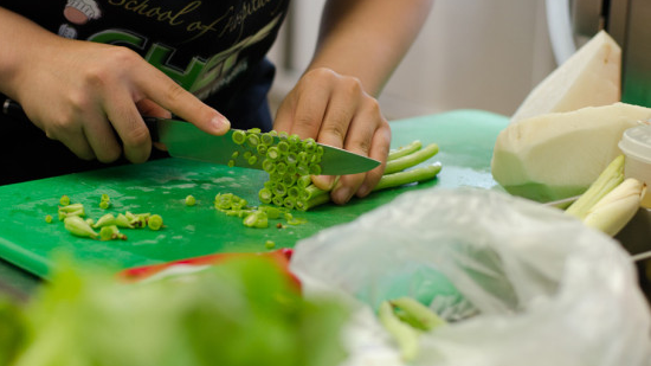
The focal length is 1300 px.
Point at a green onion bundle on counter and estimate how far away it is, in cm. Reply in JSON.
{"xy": [307, 160], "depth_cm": 102.3}
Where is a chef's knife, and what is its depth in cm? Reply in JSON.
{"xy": [224, 145], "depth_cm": 106.2}
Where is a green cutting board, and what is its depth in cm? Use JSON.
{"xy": [187, 224], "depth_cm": 98.4}
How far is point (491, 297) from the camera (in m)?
0.77
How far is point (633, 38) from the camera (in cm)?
136.0
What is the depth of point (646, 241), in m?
0.90
